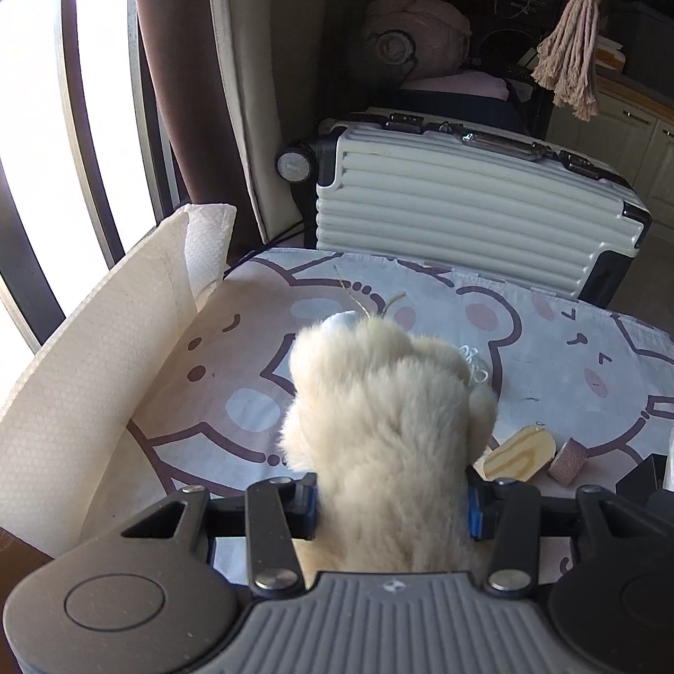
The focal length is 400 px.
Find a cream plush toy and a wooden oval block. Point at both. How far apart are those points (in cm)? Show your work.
Cream plush toy: pixel (386, 419), depth ≈ 11.0 cm
Wooden oval block: pixel (531, 447), depth ≈ 37.0 cm
Offset across the image ≈ 15.2 cm
Depth offset = 37.0 - 11.0 = 26.0 cm
Straight-line distance = √(offset across the image² + depth offset²) = √(15.2² + 26.0²) = 30.1 cm
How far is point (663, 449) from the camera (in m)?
0.40
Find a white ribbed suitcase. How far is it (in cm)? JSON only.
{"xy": [492, 201], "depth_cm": 48.2}
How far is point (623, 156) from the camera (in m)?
1.04
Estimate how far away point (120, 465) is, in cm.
34.1
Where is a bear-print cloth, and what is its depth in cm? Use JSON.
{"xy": [589, 373], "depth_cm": 47.5}
